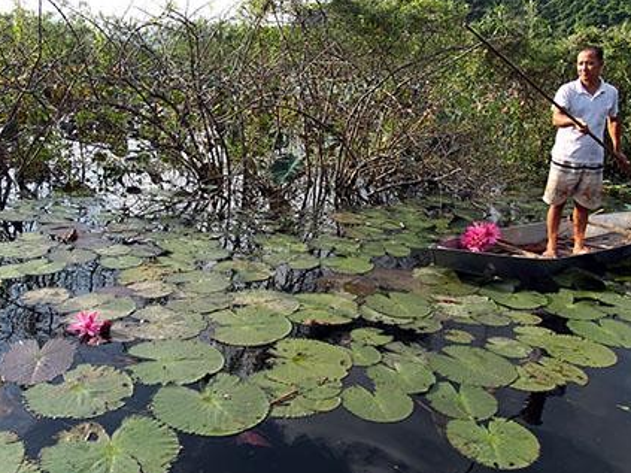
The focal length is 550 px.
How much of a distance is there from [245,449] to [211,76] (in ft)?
13.5

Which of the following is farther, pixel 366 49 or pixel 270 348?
pixel 366 49

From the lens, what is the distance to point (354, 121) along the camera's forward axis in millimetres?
6039

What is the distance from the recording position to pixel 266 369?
272 centimetres

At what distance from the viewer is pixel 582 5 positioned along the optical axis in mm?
26141

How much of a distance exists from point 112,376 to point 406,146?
4.77 m

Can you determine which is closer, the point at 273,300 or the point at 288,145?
the point at 273,300

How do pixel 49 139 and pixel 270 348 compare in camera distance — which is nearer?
pixel 270 348

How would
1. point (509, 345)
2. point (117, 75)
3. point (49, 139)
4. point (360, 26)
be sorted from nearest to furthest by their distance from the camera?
point (509, 345)
point (117, 75)
point (49, 139)
point (360, 26)

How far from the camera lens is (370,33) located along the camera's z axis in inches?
310

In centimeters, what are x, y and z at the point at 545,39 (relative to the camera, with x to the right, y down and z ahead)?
(374, -322, 898)

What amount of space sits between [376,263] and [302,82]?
2.22 meters

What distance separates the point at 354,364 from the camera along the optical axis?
2821 mm

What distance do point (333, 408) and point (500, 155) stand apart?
6.73 metres

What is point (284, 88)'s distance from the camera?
5.70 m

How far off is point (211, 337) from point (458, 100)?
6.23 meters

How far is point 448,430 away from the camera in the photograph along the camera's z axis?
2.34 m

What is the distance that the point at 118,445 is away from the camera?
6.83 ft

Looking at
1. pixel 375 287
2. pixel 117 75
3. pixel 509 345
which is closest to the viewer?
pixel 509 345

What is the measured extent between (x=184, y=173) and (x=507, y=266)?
3995 mm

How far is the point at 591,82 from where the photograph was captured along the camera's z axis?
4.13m

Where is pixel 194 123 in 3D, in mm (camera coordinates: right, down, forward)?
(-1348, -1265, 6052)

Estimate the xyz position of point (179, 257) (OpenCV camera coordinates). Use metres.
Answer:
(-1.03, 0.16, 4.19)
